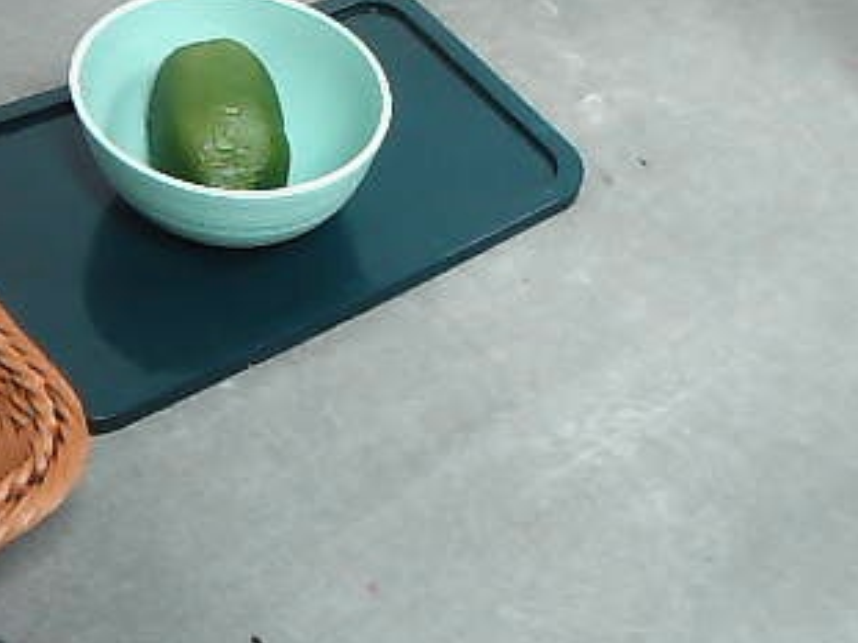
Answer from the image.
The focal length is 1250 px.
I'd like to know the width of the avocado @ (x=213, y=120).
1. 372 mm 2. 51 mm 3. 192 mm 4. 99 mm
2. 51 mm
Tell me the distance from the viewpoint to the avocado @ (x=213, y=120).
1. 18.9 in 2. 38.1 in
1. 18.9 in
